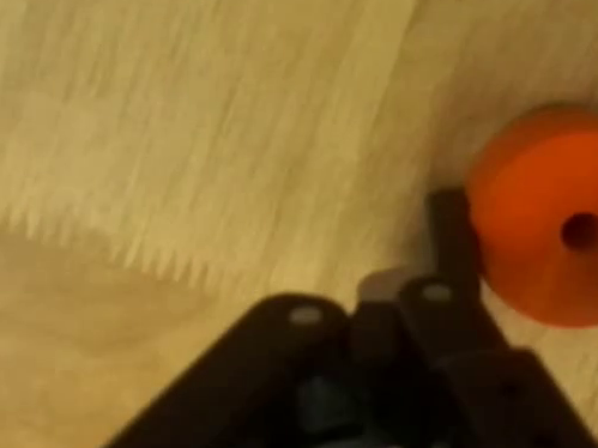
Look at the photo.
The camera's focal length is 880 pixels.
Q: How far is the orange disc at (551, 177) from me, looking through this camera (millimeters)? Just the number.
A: 145
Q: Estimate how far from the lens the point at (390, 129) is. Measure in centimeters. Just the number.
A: 16.4
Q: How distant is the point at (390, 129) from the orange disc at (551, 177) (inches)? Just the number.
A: 1.3
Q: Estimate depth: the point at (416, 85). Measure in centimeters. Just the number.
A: 16.1
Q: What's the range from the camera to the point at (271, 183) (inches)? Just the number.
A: 6.7
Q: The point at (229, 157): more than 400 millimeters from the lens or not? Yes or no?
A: no
